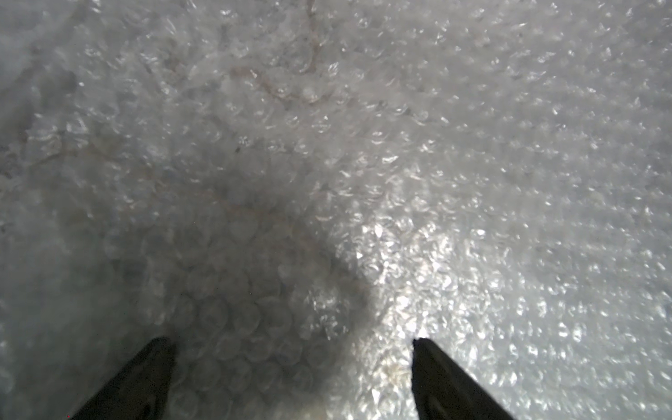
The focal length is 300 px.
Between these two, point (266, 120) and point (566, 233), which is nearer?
point (266, 120)

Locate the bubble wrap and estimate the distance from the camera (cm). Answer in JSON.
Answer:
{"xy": [405, 260], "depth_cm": 12.4}

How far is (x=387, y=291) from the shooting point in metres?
0.122

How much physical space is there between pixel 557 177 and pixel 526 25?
6.4 cm

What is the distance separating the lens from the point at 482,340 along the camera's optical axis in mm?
138

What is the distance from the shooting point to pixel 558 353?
152 mm

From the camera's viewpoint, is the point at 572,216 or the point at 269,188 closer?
the point at 269,188

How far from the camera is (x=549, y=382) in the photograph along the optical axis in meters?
0.151

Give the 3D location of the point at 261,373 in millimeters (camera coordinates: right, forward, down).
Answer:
(-27, 106, 53)

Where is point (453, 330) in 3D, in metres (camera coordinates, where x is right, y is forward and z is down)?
(0.046, 0.133, 0.045)

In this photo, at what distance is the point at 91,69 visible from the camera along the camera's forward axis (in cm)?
8.3

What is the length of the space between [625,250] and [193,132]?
0.200m

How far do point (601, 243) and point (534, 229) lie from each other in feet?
0.129

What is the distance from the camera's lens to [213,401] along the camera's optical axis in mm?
101

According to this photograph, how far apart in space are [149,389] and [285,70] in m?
0.105

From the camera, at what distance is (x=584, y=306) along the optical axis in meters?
0.157

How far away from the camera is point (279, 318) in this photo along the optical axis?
10.8cm

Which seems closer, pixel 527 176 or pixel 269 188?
pixel 269 188
